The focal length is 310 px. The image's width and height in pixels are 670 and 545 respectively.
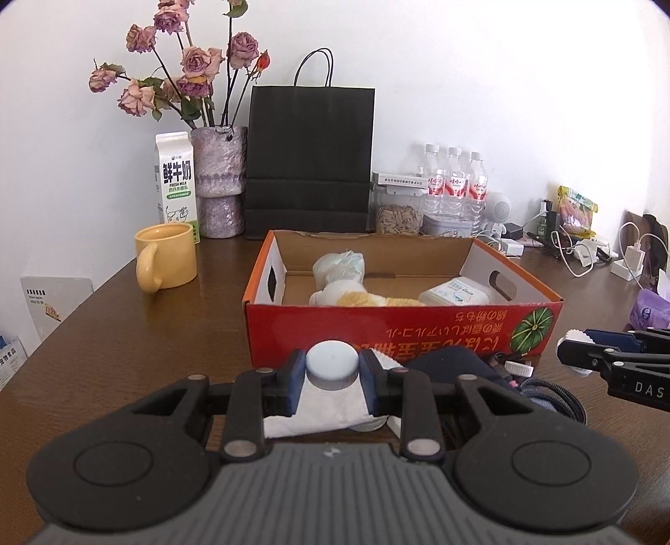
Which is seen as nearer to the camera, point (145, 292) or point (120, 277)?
point (145, 292)

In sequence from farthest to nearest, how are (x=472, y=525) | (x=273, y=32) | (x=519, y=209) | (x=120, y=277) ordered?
(x=519, y=209) > (x=273, y=32) > (x=120, y=277) > (x=472, y=525)

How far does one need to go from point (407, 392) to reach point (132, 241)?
887 mm

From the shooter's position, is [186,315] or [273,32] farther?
[273,32]

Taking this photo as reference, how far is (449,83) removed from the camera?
2.094 ft

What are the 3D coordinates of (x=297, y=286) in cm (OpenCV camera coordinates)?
(-5.1, 1.0, 44.3)

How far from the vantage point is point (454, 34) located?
1.898 ft

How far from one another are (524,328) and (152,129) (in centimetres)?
86.0

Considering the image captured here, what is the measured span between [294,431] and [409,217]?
54.7 centimetres

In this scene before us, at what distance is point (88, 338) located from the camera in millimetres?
288

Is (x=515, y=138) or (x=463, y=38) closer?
(x=463, y=38)

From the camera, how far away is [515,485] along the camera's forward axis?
0.042m

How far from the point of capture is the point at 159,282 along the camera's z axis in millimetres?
400

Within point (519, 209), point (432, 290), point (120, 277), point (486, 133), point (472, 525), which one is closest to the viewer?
point (472, 525)

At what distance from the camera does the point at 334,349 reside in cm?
13.0

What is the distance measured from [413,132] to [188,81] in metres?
0.522

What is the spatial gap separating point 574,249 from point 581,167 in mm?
312

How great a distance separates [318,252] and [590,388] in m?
0.414

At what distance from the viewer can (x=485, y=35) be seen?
1.888 feet

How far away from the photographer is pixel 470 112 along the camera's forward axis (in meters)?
0.671

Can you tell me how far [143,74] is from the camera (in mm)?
563

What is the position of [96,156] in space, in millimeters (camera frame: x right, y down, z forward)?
(-654, -341, 633)

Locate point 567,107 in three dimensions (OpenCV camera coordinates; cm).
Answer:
(72.6, -53.4, 65.4)
